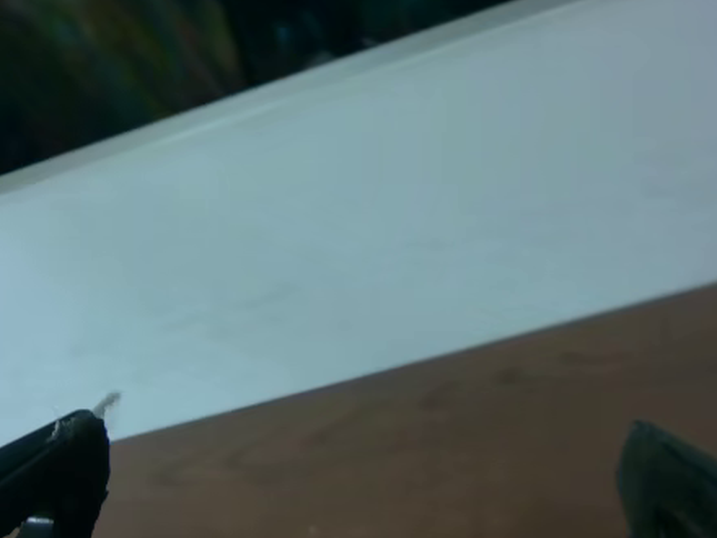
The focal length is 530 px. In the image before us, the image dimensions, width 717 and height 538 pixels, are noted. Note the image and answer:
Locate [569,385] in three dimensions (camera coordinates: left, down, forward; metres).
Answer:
(-0.220, 0.122, 0.551)

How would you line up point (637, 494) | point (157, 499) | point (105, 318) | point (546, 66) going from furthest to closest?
point (105, 318), point (157, 499), point (546, 66), point (637, 494)

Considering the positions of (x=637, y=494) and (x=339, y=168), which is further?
(x=339, y=168)

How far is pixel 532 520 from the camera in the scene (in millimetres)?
418

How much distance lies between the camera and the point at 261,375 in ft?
2.247

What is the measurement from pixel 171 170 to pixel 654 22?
1.738ft

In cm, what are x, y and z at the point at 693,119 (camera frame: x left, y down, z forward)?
(-36.1, -16.1, 56.5)

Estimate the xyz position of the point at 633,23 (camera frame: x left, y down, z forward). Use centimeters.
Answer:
(-27.8, -24.9, 53.1)

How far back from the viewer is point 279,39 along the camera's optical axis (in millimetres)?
615

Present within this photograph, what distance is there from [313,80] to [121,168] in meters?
0.236

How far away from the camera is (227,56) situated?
62.2 centimetres

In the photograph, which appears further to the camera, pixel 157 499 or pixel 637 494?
pixel 157 499

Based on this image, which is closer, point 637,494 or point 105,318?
point 637,494

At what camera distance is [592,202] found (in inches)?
23.37

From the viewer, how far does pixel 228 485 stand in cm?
57.2

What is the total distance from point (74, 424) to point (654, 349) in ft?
1.965

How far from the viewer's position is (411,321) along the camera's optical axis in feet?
2.143

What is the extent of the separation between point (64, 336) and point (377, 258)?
1.354 ft

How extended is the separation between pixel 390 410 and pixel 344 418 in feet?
0.180

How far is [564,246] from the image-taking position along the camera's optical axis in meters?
0.612

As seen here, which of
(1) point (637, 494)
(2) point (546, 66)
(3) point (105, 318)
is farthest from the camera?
(3) point (105, 318)

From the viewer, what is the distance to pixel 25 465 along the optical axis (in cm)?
7.6

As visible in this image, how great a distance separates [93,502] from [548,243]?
58.7cm
